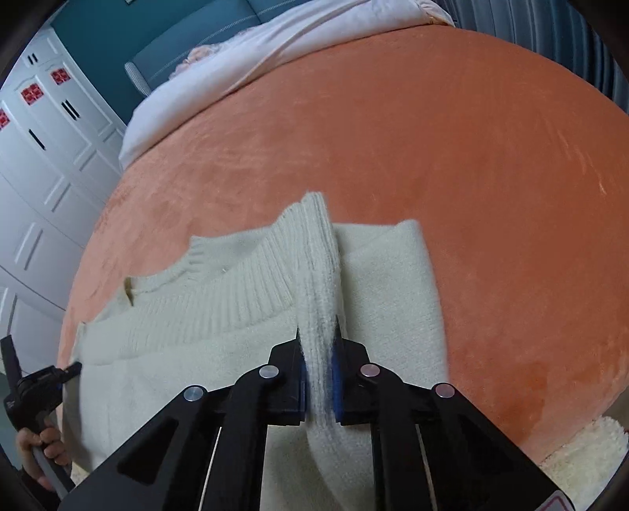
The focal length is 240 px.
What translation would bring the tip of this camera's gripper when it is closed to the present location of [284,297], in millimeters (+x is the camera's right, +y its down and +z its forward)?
(-22, -15, 31)

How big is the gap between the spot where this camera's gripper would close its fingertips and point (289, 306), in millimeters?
34

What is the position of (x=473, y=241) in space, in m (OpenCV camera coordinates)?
(0.112, -0.017, 0.145)

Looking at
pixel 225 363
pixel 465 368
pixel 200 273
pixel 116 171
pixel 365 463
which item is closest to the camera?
pixel 365 463

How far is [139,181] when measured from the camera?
56.0 cm

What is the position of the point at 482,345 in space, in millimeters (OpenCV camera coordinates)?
(98, 47, 113)

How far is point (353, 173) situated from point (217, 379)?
0.685ft

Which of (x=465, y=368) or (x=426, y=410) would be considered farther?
(x=465, y=368)

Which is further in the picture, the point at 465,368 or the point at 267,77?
the point at 267,77

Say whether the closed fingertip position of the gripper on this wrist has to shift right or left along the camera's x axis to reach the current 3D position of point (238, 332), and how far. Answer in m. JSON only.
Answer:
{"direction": "left", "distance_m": 0.056}

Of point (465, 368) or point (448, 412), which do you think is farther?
point (465, 368)

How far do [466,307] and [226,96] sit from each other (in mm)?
930

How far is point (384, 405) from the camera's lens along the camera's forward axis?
6.3cm

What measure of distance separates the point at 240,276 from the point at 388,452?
0.545ft

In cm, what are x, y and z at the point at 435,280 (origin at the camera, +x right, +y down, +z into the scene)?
(7.6, 1.0, 14.1)

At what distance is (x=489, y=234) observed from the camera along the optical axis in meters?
0.142

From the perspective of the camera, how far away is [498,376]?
10.0 centimetres

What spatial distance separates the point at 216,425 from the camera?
0.063 metres

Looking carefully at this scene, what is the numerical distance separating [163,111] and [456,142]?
98.9 centimetres

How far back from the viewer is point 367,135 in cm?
24.5

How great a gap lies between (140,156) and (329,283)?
1093mm

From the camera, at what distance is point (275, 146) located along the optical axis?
30.3 centimetres

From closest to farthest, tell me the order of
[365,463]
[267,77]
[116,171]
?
[365,463] < [267,77] < [116,171]

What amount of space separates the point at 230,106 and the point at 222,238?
562 millimetres

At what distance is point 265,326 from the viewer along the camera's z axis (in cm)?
15.6

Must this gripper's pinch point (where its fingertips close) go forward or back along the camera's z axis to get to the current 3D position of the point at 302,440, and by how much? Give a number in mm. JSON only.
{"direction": "back", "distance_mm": 23}

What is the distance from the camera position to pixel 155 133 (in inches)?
27.74
